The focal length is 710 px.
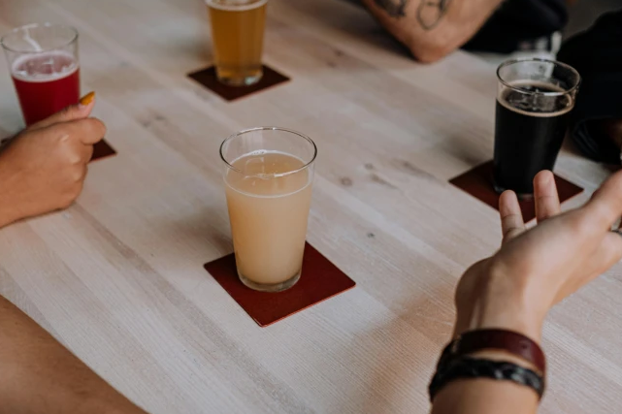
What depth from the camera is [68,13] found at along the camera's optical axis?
169 cm

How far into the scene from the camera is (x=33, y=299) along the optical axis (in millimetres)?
878

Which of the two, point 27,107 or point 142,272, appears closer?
point 142,272

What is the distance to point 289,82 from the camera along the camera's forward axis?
1391 millimetres

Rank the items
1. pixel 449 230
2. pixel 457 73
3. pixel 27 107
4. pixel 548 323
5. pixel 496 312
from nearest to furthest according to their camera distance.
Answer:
1. pixel 496 312
2. pixel 548 323
3. pixel 449 230
4. pixel 27 107
5. pixel 457 73

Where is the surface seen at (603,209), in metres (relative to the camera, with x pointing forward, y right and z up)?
(0.71, 0.29, 0.00)

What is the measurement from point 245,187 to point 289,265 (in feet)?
0.39

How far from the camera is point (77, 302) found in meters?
0.87

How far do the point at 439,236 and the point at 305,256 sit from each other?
189 mm

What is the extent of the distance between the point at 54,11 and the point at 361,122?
88 centimetres

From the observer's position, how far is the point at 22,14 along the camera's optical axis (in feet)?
5.48

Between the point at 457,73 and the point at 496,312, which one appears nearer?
the point at 496,312

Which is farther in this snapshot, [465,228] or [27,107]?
[27,107]

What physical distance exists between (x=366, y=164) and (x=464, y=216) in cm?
19

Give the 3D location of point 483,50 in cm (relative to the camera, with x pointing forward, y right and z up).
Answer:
(161, 39, 35)

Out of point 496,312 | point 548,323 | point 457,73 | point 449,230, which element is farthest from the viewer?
point 457,73

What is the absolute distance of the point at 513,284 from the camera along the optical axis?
675 mm

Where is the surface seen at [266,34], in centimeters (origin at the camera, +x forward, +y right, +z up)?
(159, -10, 39)

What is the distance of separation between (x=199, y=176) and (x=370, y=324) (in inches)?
16.2

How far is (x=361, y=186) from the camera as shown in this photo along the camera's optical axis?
1091 mm

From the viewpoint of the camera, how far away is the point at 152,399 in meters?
0.75

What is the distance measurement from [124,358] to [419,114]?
71cm

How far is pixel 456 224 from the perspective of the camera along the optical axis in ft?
3.31
